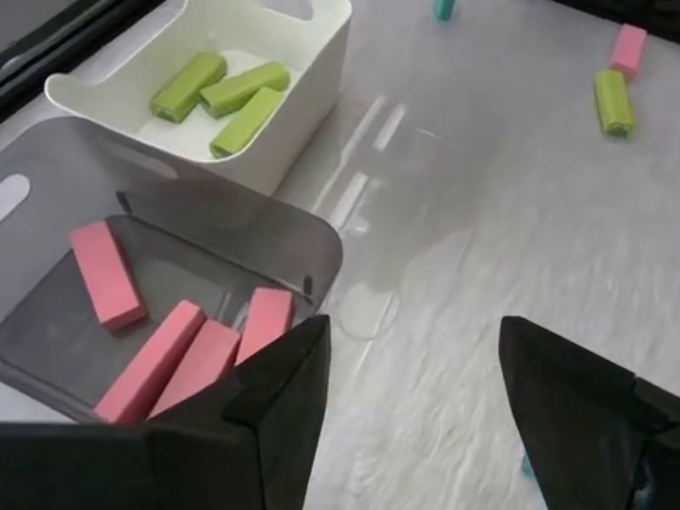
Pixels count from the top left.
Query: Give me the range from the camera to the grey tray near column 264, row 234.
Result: 288 mm
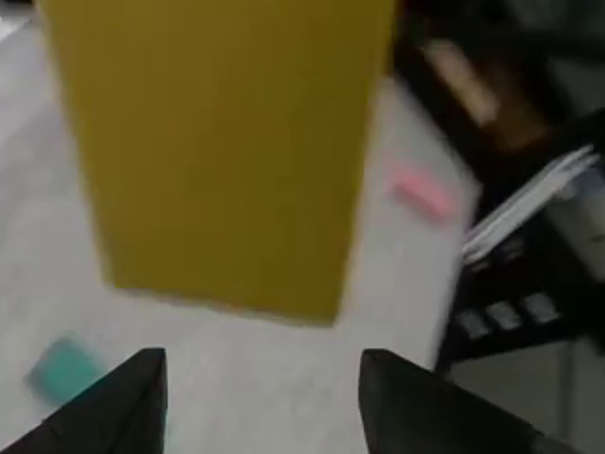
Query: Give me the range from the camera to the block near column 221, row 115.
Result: 56 mm
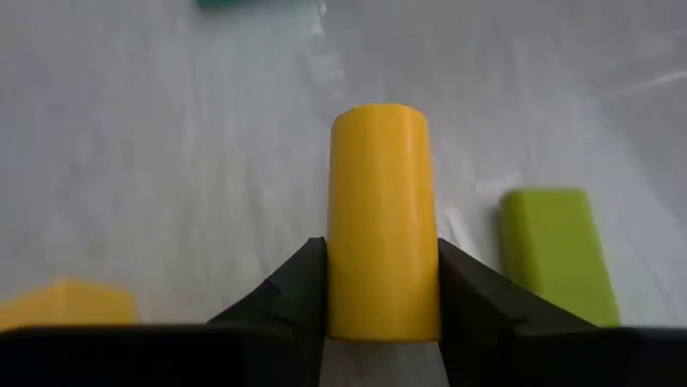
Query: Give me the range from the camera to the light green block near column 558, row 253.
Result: 102 mm
